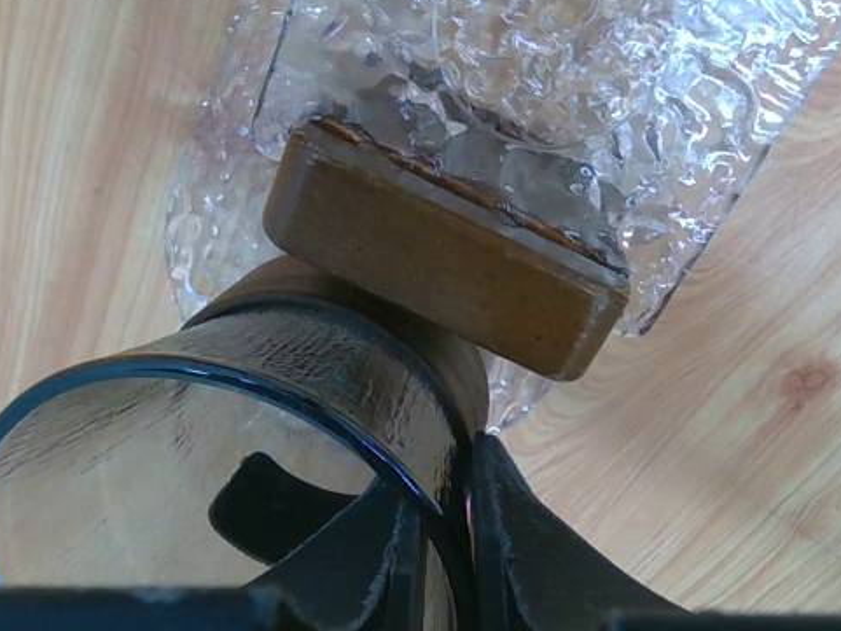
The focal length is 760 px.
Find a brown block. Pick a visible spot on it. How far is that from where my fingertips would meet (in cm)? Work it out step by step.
Where the fingertips would meet: at (450, 447), depth ≈ 14.9 cm
Brown block: at (404, 229), depth ≈ 11.7 cm
Ahead = object depth − fingertip depth = 11.7 − 14.9 = -3.2 cm
Right of the fingertips ≈ -0.7 cm
Down from the fingertips ≈ -3.7 cm
Distance = √(ahead² + right² + down²) = √((-3.2)² + (-0.7)² + (-3.7)²) = 4.9 cm
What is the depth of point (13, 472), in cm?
12.8
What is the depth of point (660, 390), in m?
0.214
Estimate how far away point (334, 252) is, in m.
0.120
